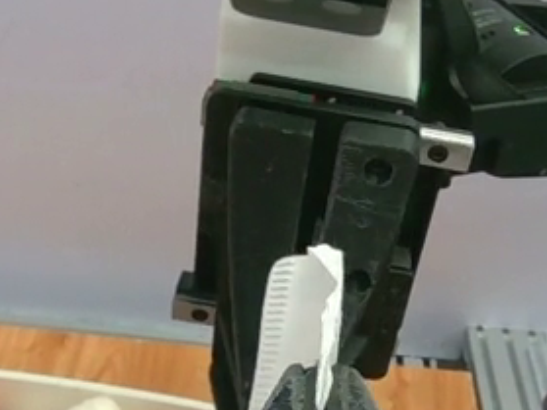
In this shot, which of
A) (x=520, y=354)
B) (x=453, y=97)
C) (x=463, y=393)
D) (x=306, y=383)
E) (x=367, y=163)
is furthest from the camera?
(x=520, y=354)

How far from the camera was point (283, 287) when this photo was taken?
0.24 m

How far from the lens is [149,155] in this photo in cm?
84.8

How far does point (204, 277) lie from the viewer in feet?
0.95

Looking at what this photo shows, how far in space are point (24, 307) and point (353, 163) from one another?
2.564 ft

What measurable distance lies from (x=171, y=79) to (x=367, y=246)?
58.9cm

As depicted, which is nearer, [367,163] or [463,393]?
[367,163]

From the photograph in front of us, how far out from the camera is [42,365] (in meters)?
0.83

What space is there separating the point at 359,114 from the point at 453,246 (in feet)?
2.20

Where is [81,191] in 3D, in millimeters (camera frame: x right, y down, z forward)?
(-192, -12, 873)

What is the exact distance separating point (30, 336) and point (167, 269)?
156 millimetres

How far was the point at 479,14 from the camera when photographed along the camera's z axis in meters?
0.34

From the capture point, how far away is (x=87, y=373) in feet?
2.71

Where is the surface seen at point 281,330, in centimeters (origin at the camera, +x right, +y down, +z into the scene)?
(0.2, 3.5, 23.6)

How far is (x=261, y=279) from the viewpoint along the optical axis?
0.25 m

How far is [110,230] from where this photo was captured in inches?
35.18

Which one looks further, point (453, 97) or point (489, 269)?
point (489, 269)

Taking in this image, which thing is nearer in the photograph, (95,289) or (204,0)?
(204,0)

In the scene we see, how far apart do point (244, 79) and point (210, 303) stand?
0.08 meters

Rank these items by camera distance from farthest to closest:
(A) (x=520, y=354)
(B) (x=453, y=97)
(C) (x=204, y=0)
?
(A) (x=520, y=354) > (C) (x=204, y=0) > (B) (x=453, y=97)

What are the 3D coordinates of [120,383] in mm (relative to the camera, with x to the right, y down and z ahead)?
(-147, 174, 820)

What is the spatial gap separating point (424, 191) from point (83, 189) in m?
0.64

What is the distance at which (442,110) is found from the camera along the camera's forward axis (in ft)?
1.07
